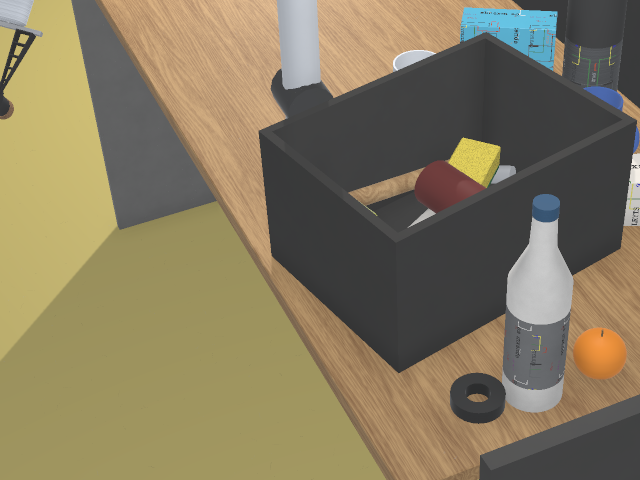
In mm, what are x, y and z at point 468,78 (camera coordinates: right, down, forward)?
(220, -239, 1827)

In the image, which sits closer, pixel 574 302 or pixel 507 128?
pixel 574 302

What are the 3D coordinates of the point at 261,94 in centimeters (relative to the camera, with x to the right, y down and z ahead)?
(-10.1, -25.0, 212.6)

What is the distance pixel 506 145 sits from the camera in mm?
1870

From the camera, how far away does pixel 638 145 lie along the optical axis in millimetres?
1951

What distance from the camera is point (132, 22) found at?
2.34 metres

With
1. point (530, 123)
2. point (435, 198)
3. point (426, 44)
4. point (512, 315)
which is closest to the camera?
point (512, 315)

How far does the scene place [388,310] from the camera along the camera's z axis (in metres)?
1.55

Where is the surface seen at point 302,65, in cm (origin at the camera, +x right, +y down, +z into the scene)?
(-2.6, -25.6, 180.9)

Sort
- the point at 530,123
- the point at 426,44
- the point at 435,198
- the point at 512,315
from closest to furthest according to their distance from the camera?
the point at 512,315
the point at 435,198
the point at 530,123
the point at 426,44

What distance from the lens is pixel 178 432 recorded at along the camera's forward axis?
257.4 cm

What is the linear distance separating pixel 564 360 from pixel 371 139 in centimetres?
45.4

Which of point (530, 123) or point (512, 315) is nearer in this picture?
point (512, 315)

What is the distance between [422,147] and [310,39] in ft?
0.76

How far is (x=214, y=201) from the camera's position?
3176mm

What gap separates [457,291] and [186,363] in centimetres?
125.9

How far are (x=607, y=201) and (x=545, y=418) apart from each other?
1.094 ft

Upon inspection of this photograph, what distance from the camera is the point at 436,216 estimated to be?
4.891 ft

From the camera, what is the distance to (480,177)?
5.706ft

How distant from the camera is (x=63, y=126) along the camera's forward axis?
348.3cm

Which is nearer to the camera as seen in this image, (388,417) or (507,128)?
(388,417)

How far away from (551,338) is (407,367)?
0.22 metres

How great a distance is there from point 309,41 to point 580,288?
0.52 metres
